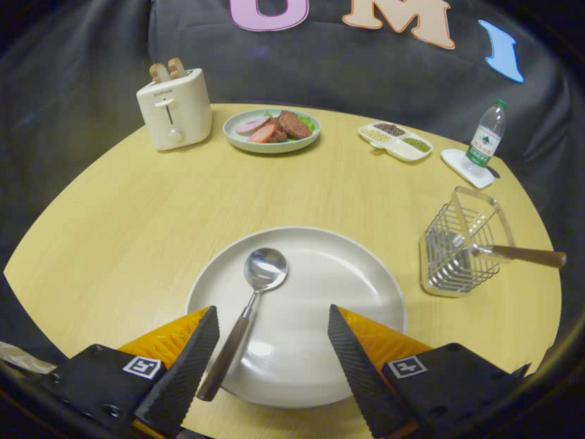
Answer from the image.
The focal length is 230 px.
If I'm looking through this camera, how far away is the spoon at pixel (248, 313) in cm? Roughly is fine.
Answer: approx. 20 centimetres
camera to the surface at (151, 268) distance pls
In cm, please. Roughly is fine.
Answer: approx. 24 centimetres
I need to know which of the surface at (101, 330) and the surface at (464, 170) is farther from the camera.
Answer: the surface at (464, 170)
